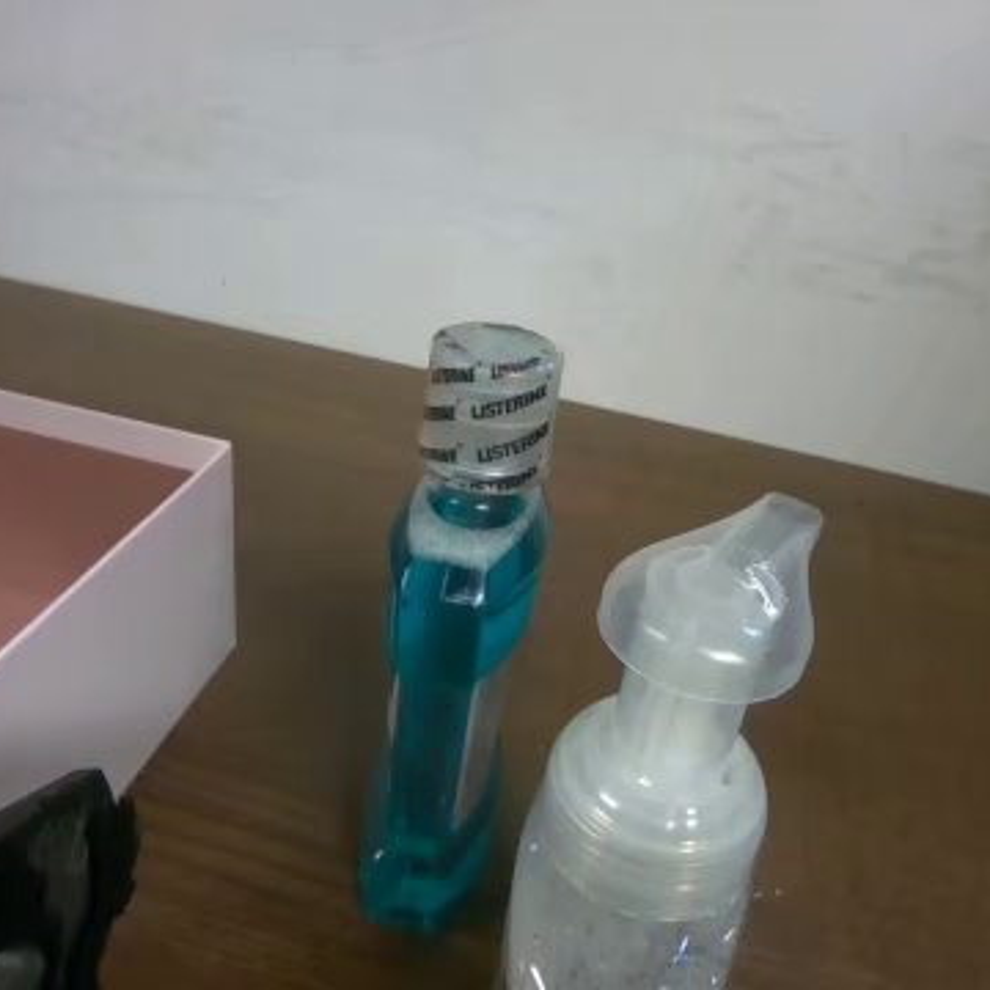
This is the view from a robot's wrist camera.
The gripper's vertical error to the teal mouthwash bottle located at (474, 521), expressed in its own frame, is 2.2 cm down.
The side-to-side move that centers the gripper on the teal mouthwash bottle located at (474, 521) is 1.8 cm left.
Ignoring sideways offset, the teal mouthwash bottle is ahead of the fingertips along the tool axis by 11.6 cm.
